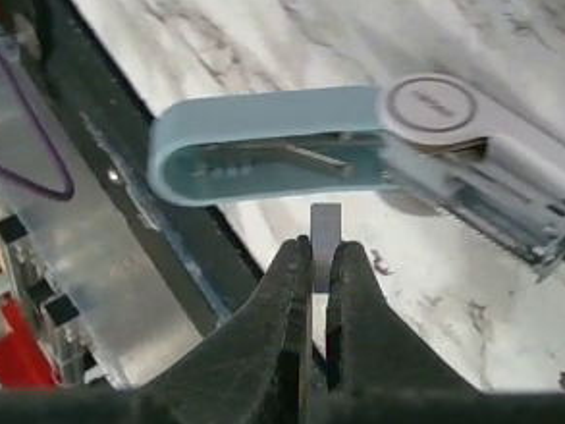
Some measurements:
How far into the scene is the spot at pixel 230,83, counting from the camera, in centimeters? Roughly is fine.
29 centimeters.
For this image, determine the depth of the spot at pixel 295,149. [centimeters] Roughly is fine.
18 centimeters.
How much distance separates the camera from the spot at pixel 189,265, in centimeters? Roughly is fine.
44 centimeters.
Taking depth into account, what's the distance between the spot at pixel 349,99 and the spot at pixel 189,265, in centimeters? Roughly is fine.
27 centimeters.
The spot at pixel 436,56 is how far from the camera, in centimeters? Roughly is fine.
19 centimeters.
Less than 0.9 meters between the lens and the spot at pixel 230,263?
Yes.
